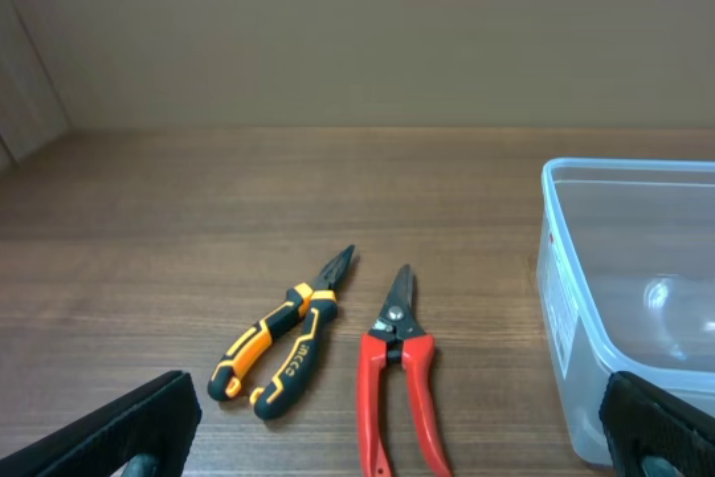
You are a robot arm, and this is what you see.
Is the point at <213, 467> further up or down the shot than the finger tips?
Down
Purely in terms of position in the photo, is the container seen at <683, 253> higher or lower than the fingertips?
Higher
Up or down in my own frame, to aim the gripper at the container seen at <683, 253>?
Down
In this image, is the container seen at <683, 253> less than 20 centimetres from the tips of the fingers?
No
